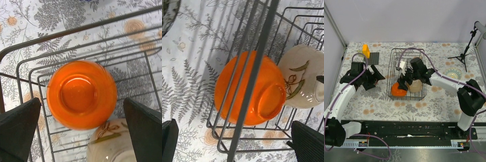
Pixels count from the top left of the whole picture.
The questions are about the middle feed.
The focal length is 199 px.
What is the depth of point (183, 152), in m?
0.317
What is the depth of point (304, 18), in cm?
37.1
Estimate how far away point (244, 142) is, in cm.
39.6
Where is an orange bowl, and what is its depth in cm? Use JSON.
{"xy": [269, 95], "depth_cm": 26.8}
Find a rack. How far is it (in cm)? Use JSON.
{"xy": [254, 75], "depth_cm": 19.7}
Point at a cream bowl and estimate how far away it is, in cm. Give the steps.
Position in the image: (304, 76)
Edge pixels: (302, 44), (314, 107)
Apparent span = √((314 - 302)² + (107 - 44)²) = 64 px
Actual span ≈ 10.4 cm
Depth = focal length × actual span / apparent span = 199 × 10.4 / 64 = 32.3 cm
